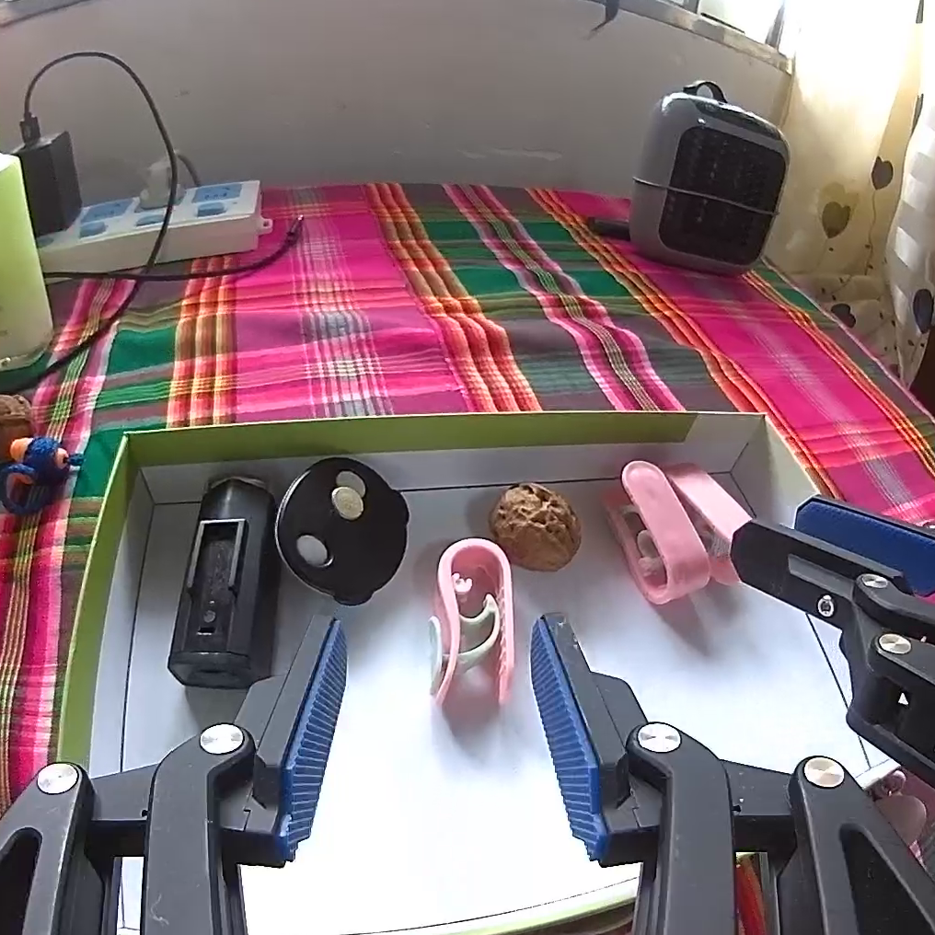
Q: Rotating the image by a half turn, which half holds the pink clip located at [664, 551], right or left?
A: Left
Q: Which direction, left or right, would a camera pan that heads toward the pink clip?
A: Right
